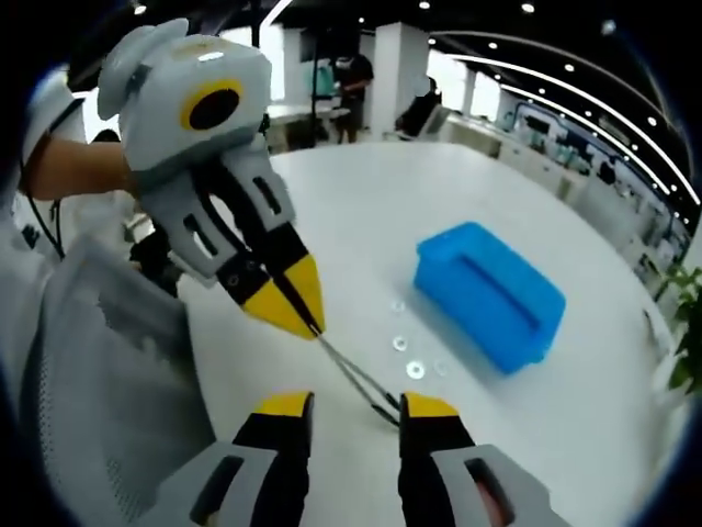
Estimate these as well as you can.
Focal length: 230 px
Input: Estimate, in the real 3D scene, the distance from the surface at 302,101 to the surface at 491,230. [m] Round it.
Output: 4.03 m
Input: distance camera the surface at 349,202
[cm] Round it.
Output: 39 cm
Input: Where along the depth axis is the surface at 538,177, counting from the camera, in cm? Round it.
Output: 162 cm
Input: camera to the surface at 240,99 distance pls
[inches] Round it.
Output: 3 in
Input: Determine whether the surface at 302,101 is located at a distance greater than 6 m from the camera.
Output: no
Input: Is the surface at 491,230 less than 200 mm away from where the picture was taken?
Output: no
